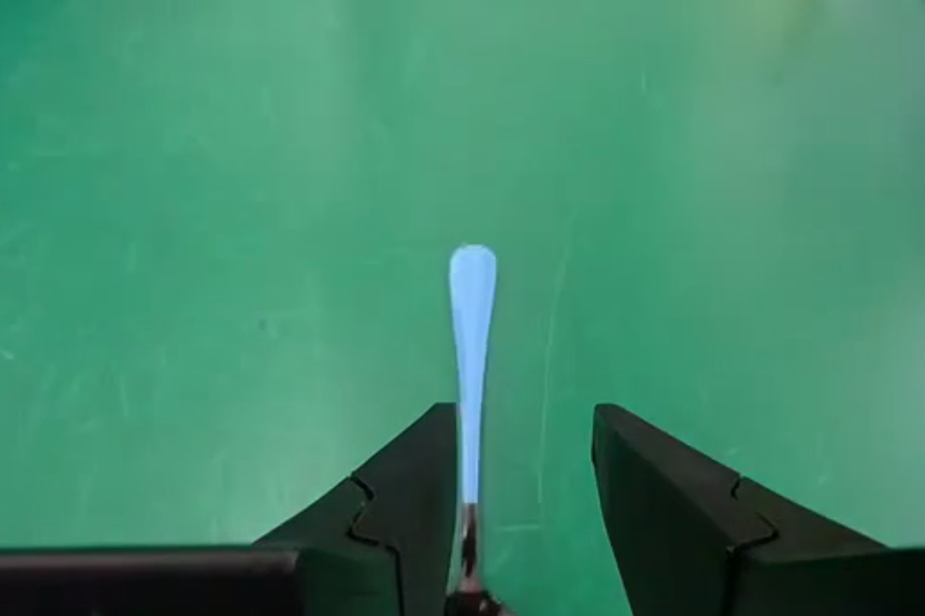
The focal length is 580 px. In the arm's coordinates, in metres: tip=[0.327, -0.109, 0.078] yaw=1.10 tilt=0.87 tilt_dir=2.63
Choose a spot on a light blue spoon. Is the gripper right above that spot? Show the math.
Light blue spoon: pixel (471, 342)
Where the gripper would land: (495, 520)
Error right in the image ≈ -0.008 m
Error up in the image ≈ 0.061 m
Image right, in the arm's axes = (cos(yaw), sin(yaw)) = (cos(1.10), sin(1.10)) = (0.454, 0.891)
Image up, in the arm's axes = (-sin(yaw), cos(yaw)) = (-0.891, 0.454)
Move = error right · image right + error up · image up = -0.008 · (0.454, 0.891) + 0.061 · (-0.891, 0.454) = (-0.058, 0.021) m
Goal = tip + move = (0.327, -0.109) + (-0.058, 0.021) = (0.269, -0.088) m
Distance to move = √((-0.058)² + 0.021²) = 0.062 m
Lined up (within 0.02 m)? 0.062 ≥ 0.02, so no
